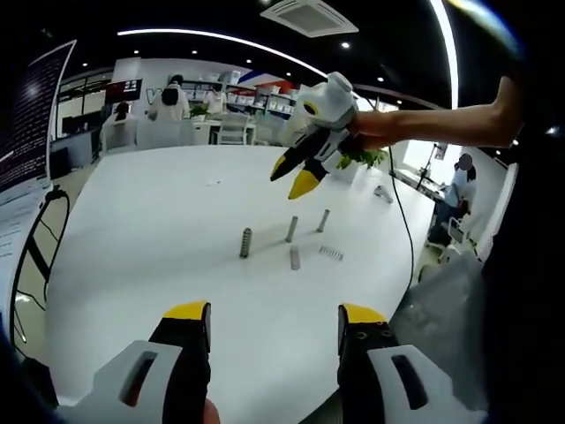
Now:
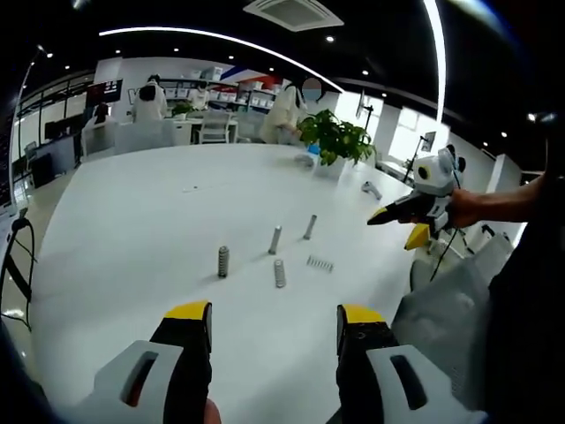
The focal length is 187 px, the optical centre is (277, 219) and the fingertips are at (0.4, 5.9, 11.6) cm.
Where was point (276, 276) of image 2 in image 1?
[292, 259]
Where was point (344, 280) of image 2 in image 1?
[353, 271]
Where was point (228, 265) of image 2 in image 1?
[249, 246]
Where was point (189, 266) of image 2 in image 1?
[212, 247]
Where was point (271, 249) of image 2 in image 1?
[287, 237]
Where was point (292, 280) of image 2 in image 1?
[306, 265]
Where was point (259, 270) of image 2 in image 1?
[276, 254]
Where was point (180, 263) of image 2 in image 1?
[204, 244]
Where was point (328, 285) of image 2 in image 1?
[338, 273]
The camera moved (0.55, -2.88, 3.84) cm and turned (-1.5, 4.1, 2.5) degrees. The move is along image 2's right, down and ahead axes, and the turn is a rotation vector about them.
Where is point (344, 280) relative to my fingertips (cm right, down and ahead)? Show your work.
In image 1: (353, 271)
Lens distortion: too large to triangulate
Depth by eye ≈ 32.2 cm
Right of the camera ≈ 12.6 cm
Down from the camera ≈ 11.4 cm
Offset = (right, down, depth) - fingertips = (12.6, 11.4, 32.2) - (0.4, 5.9, 11.6) = (12.2, 5.5, 20.6) cm
Between the fingers? no
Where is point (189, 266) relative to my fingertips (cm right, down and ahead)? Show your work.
In image 1: (212, 247)
Lens distortion: too large to triangulate
Depth by eye ≈ 27.6 cm
Right of the camera ≈ -14.5 cm
Down from the camera ≈ 7.6 cm
Offset = (right, down, depth) - fingertips = (-14.5, 7.6, 27.6) - (0.4, 5.9, 11.6) = (-14.9, 1.7, 16.0) cm
Between the fingers? no
